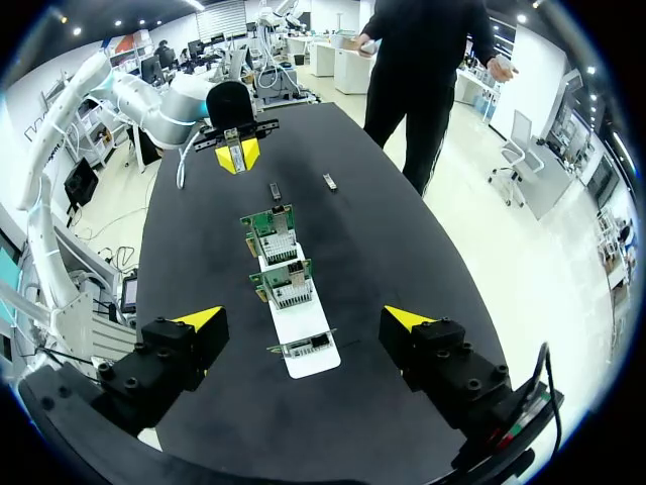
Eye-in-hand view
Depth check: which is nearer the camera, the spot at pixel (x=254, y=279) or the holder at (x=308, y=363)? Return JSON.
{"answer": "spot at pixel (x=254, y=279)"}
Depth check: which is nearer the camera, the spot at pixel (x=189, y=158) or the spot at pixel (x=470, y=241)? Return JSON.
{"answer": "spot at pixel (x=189, y=158)"}
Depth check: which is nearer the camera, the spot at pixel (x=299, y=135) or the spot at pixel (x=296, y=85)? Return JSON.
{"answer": "spot at pixel (x=299, y=135)"}
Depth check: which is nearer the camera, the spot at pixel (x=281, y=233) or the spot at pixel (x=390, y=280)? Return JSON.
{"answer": "spot at pixel (x=281, y=233)"}
